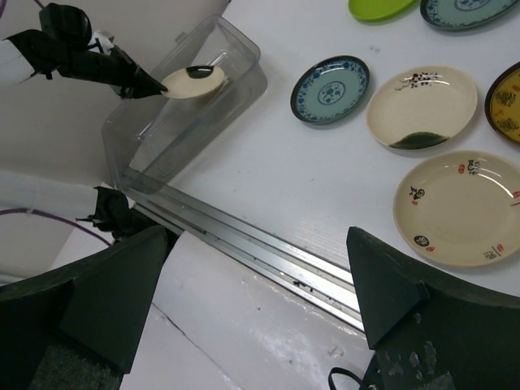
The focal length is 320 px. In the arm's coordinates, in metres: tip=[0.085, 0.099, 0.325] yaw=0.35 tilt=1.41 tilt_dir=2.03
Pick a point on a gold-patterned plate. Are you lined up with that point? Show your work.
Gold-patterned plate: pixel (502, 97)
Where the gripper would land if it went straight down: (399, 316)
Offset right in the image: about 0.181 m
Offset up in the image: about 0.260 m
Image right, in the arm's axes = (cos(yaw), sin(yaw)) = (cos(0.35), sin(0.35)) = (0.939, 0.343)
Image up, in the arm's axes = (-sin(yaw), cos(yaw)) = (-0.343, 0.939)
Move = offset right * image right + offset up * image up = 0.181 * (0.939, 0.343) + 0.260 * (-0.343, 0.939) = (0.081, 0.306) m
New position = tip + move = (0.085, 0.099) + (0.081, 0.306) = (0.166, 0.405) m
Length of the move = sqrt(0.081^2 + 0.306^2) = 0.317 m
Lined up (within 0.02 m)? 0.317 >= 0.02, so no
